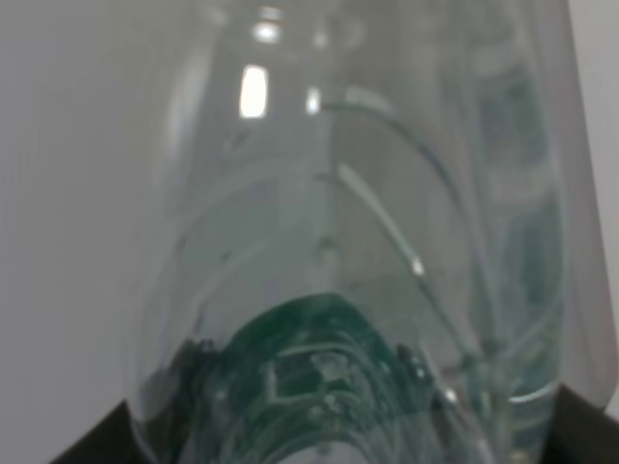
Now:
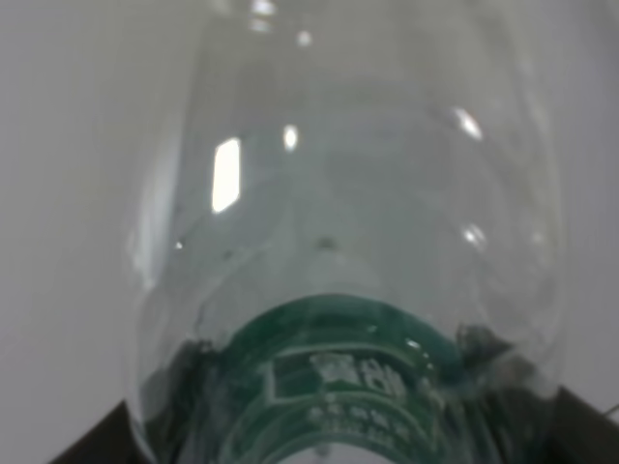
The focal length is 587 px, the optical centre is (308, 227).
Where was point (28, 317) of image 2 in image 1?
out of view
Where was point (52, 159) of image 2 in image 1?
out of view
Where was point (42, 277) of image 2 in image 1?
out of view
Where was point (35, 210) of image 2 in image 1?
out of view
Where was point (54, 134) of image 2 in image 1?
out of view
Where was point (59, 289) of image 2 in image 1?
out of view
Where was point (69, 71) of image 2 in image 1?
out of view
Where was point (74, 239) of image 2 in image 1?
out of view
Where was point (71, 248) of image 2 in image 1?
out of view
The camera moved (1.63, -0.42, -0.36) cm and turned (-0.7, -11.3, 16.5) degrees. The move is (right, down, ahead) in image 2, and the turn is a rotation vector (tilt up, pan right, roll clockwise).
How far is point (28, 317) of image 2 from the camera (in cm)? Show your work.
Same point in image 1: out of view, so can't triangulate
Estimated depth ≈ 26.3 cm
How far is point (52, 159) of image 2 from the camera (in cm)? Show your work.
Same point in image 1: out of view, so can't triangulate
Estimated depth ≈ 24.8 cm
